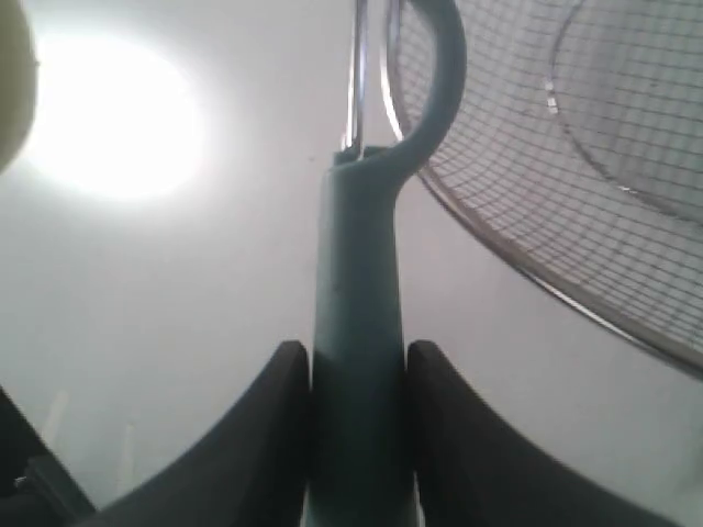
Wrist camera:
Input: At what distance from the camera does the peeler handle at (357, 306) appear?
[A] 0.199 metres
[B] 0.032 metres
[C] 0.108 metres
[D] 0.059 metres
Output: [C] 0.108 metres
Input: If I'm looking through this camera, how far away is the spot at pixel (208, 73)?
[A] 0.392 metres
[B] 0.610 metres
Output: [A] 0.392 metres
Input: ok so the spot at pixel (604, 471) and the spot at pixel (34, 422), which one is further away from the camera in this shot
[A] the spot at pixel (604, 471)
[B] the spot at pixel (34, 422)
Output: [B] the spot at pixel (34, 422)
